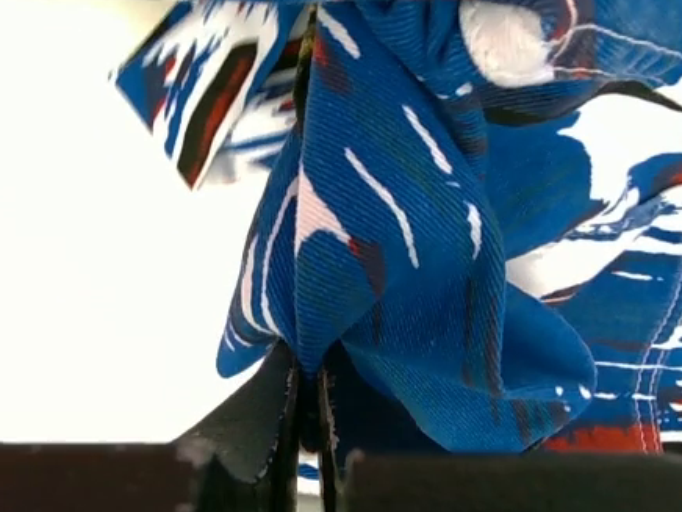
1. Tell me by how much the spot at pixel 624,97 is farther from the camera than the spot at pixel 459,22.
2.5 inches.
2. Depth of the trousers at 441,198 from the viewer?
Roughly 6.1 inches from the viewpoint.
3. Is the distance from the camera to the spot at pixel 104,503 greater than the distance to the spot at pixel 459,113? (yes/no)
No.
4. How far does the spot at pixel 437,165 lie from the point of view of this shot?
Roughly 6.2 inches from the viewpoint.
